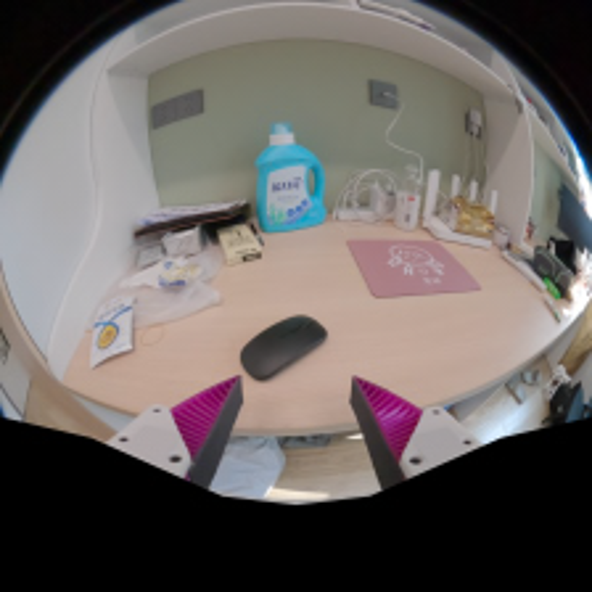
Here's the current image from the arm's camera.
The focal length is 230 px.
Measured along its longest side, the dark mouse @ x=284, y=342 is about 10.1 cm.
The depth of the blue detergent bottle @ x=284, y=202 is 51.8 cm.
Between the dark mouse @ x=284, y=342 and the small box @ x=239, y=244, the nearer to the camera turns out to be the dark mouse.
